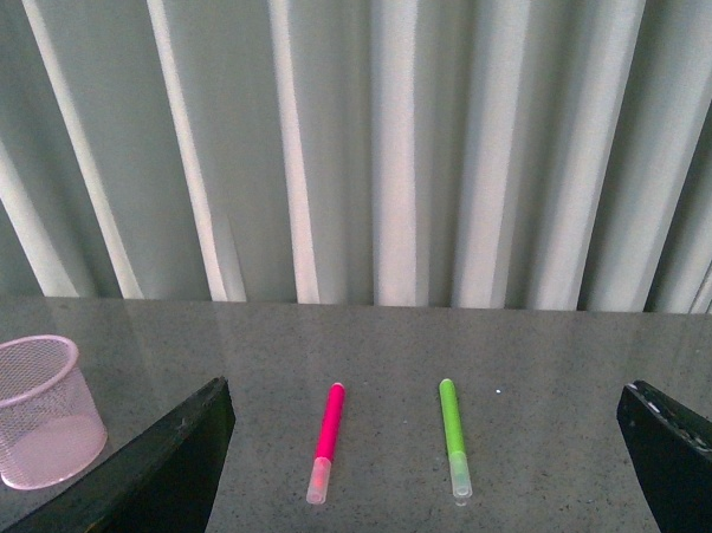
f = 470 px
Input: Which way should you move, and how far in each direction, so you point directly at the pink pen at x=332, y=417 in millimeters?
Output: left by 53 mm, down by 264 mm
Input: If the hand keeps moving straight where it points, how far until the fingertips are level with the pink pen at x=332, y=417 in millimeters?
Output: 252 mm
